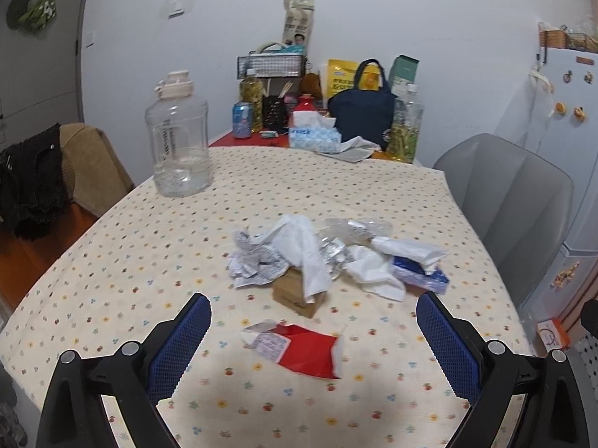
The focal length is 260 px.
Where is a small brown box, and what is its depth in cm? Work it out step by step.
Location: (297, 298)
Opposite edges: (278, 278), (316, 311)
Size in the image = √((316 - 278)² + (311 - 278)²) = 50 px
Physical size ≈ 5.0 cm
Distance from the camera = focal length × physical size / size in the image = 260 × 5.0 / 50 = 26.0 cm
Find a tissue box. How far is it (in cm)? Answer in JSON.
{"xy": [314, 133], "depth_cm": 67.2}
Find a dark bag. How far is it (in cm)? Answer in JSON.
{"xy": [362, 114], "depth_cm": 73.0}
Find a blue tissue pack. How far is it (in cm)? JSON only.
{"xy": [421, 275], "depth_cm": 26.2}
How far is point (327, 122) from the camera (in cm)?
67.9
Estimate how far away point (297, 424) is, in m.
0.15
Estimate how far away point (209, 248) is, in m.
0.33
